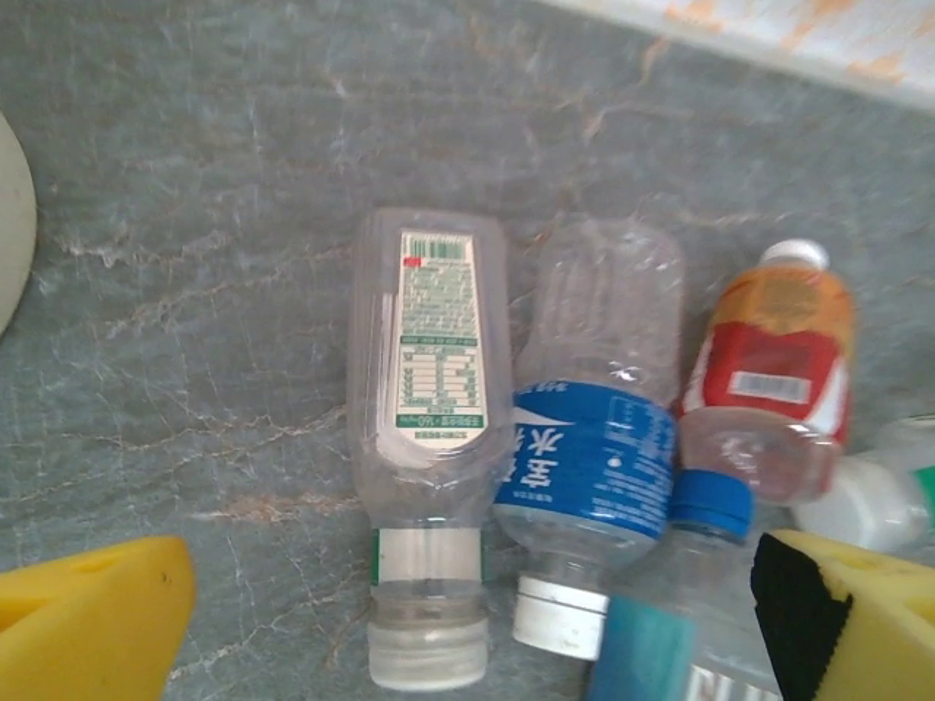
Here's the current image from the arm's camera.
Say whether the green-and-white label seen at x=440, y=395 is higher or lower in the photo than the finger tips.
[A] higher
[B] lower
A

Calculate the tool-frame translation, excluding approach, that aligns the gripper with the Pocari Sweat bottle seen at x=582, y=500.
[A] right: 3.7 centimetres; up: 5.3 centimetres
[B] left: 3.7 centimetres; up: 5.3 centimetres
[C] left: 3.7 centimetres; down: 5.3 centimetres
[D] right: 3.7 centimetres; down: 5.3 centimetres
D

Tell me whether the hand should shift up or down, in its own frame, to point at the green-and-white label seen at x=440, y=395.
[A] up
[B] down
B

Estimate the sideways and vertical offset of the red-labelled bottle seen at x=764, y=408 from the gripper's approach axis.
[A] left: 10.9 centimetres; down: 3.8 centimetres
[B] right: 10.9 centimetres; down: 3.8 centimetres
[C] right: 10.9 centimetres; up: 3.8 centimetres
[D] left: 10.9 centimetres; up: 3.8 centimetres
B

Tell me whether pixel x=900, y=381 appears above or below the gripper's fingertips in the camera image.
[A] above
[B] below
A

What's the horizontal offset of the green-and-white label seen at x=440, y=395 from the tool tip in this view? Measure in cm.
left: 0.9 centimetres

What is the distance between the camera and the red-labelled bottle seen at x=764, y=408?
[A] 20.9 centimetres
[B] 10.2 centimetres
A

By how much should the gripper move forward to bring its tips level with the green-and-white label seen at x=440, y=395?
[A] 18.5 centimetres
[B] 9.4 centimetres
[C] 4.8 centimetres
B

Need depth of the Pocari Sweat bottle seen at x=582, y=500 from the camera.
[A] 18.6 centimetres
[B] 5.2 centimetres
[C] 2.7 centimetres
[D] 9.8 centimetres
A

